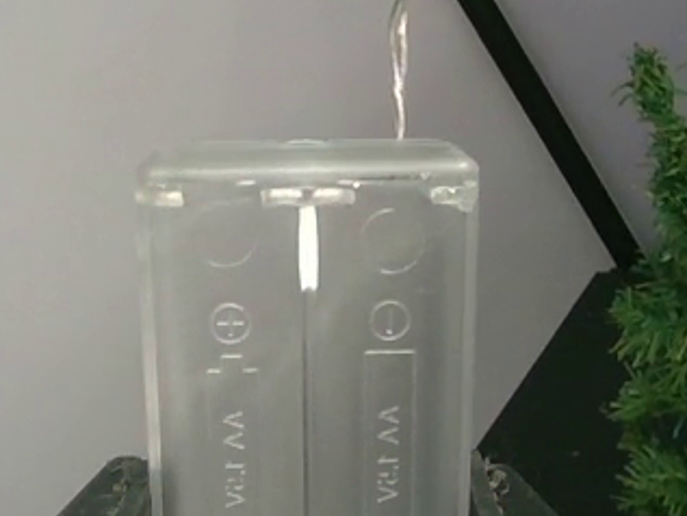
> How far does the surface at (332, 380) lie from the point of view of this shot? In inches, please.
3 inches.
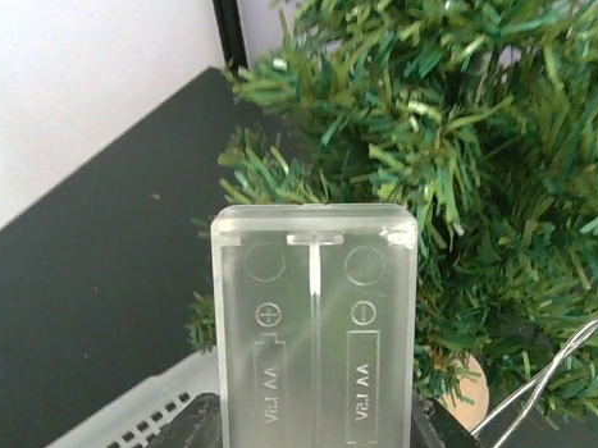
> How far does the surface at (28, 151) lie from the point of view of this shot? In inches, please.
25 inches.
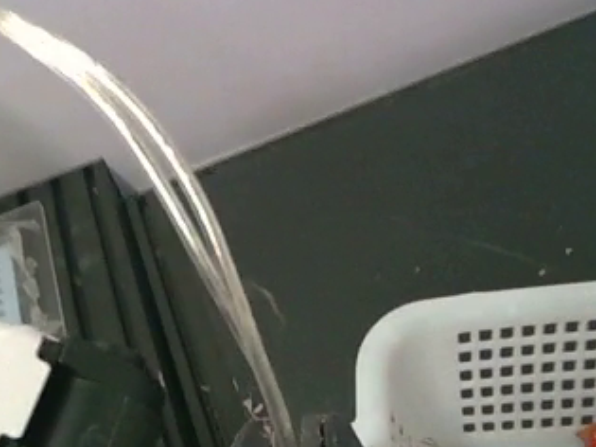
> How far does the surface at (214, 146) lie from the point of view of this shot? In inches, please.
27 inches.
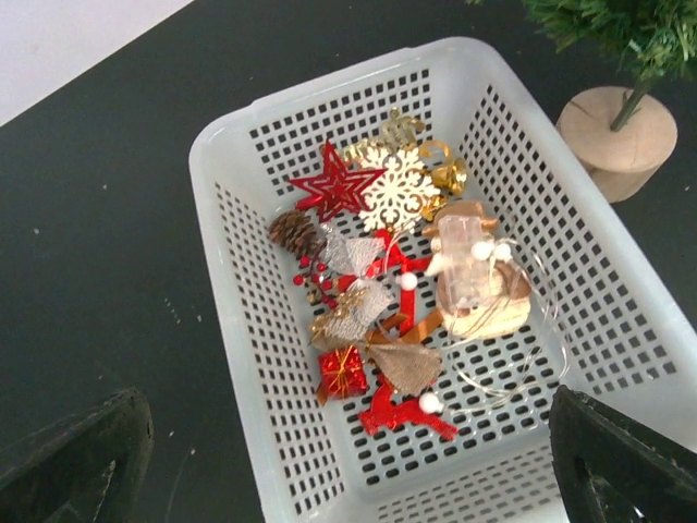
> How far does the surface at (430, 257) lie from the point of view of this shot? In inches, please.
15 inches.
